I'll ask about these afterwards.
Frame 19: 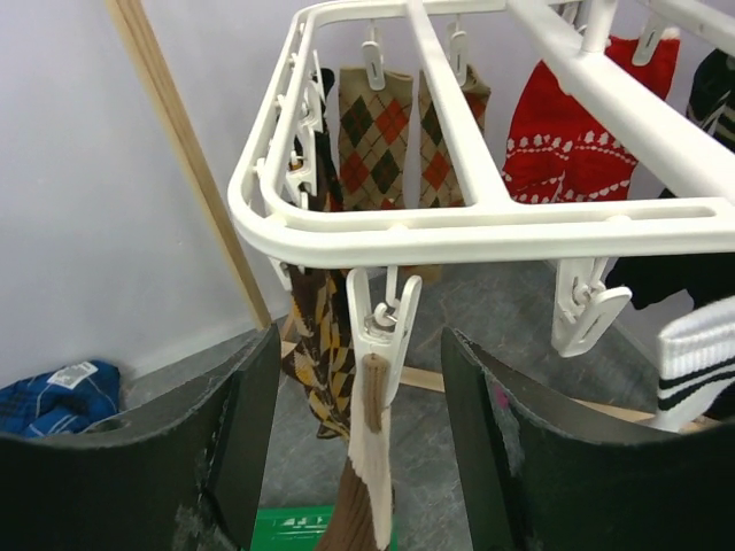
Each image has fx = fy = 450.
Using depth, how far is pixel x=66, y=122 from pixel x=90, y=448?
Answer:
~528 millimeters
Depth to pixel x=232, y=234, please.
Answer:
~514 millimeters
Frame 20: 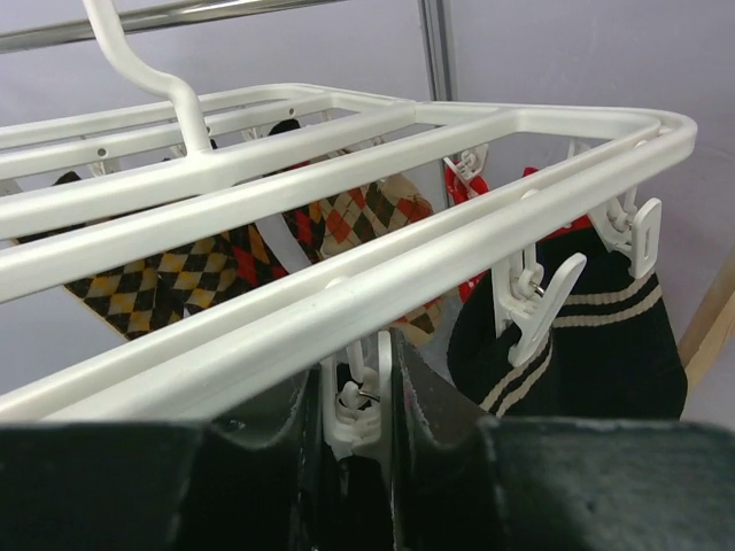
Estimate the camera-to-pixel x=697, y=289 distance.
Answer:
~396 millimeters
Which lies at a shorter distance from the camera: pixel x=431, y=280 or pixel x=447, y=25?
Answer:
Pixel x=431, y=280
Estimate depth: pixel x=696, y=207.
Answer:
~360 millimeters
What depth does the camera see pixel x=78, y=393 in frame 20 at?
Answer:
~84 millimeters
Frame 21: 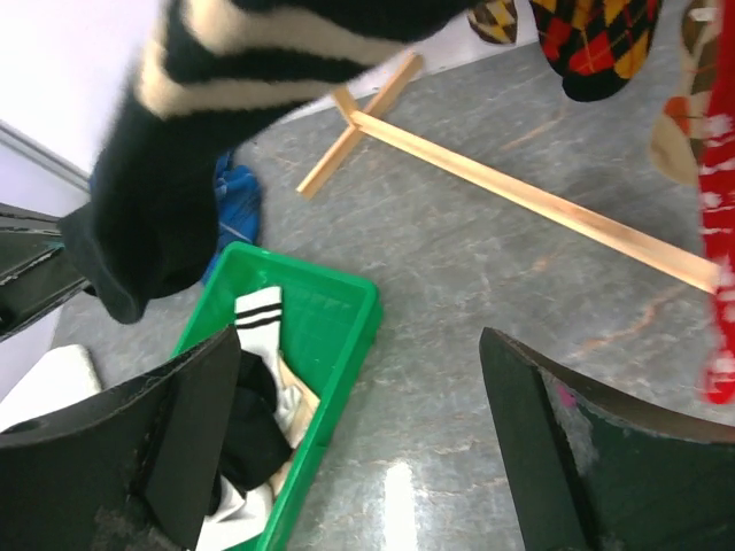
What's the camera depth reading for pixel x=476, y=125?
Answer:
~600 millimeters
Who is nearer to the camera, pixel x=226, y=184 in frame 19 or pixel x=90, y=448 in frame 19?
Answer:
Pixel x=90, y=448 in frame 19
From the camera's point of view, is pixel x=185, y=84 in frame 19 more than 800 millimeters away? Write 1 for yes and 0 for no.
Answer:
0
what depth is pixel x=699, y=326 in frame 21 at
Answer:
~409 millimeters
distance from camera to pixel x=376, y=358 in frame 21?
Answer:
~530 millimeters
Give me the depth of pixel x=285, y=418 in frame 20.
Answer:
~78 millimeters
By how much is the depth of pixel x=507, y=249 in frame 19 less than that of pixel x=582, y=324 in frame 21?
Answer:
297 millimeters
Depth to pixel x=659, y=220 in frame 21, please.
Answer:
~459 millimeters
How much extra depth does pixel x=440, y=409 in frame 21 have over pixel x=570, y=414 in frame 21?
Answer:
~392 millimeters
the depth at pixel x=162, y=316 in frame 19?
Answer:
~687 millimeters
